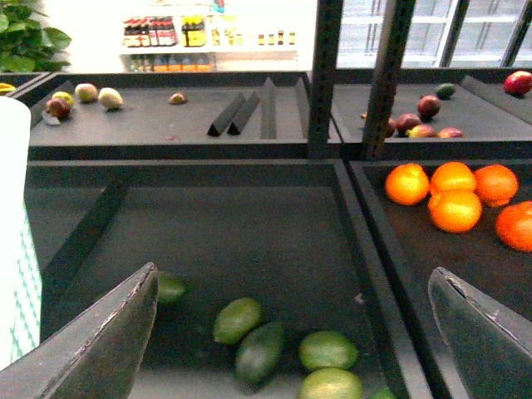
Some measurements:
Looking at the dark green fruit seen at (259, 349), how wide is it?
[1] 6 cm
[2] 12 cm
1
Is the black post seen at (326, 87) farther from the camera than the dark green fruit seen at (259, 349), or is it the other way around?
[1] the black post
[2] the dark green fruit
1
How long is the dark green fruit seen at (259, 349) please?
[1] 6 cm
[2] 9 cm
2
